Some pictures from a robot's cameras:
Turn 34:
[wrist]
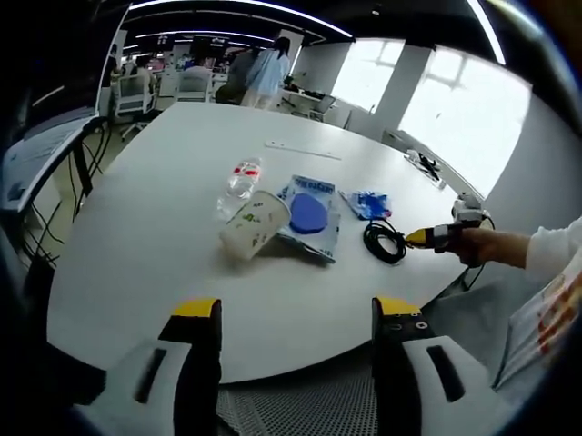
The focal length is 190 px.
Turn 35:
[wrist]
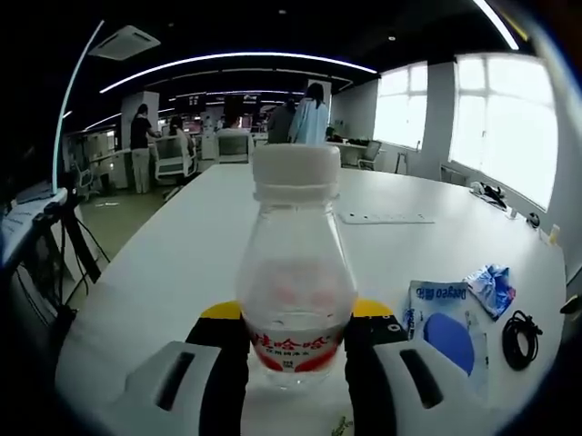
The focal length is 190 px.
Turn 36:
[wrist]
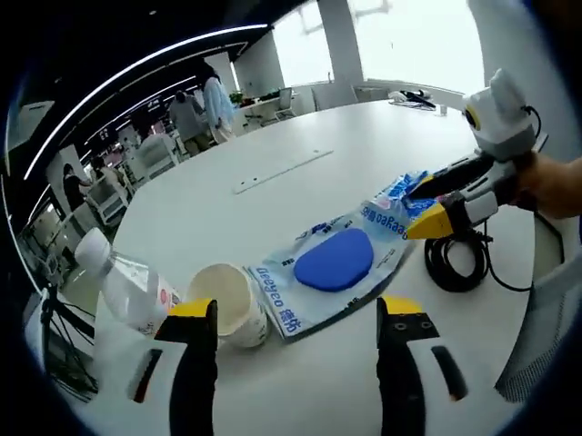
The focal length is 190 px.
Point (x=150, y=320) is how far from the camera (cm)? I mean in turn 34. Point (x=150, y=320) has a depth from the camera of 14.6 cm.
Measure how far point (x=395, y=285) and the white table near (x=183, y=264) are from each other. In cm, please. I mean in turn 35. The vector from point (x=395, y=285) to the white table near (x=183, y=264) has a length of 31.4 cm.
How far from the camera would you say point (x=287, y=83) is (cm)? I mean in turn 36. The distance between the camera and point (x=287, y=83) comes out to 389.6 cm.
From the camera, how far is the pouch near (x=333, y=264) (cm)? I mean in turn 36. From where the picture was taken, the pouch near (x=333, y=264) is about 22.5 cm away.
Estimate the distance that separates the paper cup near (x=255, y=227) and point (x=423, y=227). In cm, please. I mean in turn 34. The actual distance between the paper cup near (x=255, y=227) and point (x=423, y=227) is close to 55.0 cm.
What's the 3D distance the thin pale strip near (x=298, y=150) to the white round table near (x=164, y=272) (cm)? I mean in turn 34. The vector from the thin pale strip near (x=298, y=150) to the white round table near (x=164, y=272) has a length of 55.3 cm.
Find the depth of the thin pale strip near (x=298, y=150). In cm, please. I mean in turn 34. The thin pale strip near (x=298, y=150) sits 62.8 cm from the camera.
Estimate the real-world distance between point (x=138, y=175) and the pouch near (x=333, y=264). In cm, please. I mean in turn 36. The estimated distance from the pouch near (x=333, y=264) to point (x=138, y=175) is 527.6 cm.
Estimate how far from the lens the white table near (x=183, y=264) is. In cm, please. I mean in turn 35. Seen from the camera, the white table near (x=183, y=264) lies at a depth of 24.7 cm.
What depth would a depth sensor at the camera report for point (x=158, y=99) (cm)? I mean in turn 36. The depth of point (x=158, y=99) is 200.3 cm.
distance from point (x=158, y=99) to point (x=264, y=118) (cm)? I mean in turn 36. The 3D distance between point (x=158, y=99) and point (x=264, y=118) comes to 201.3 cm.
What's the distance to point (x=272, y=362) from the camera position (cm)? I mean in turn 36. Point (x=272, y=362) has a depth from the camera of 15.4 cm.
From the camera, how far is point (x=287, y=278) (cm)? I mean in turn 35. The distance between the camera and point (x=287, y=278) comes out to 6.6 cm.
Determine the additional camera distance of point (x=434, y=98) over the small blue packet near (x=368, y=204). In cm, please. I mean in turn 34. Measured from the camera, point (x=434, y=98) sits behind the small blue packet near (x=368, y=204) by 143.4 cm.
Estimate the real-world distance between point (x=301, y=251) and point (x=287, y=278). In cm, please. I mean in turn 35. The vector from point (x=301, y=251) to point (x=287, y=278) has a length of 1.1 cm.
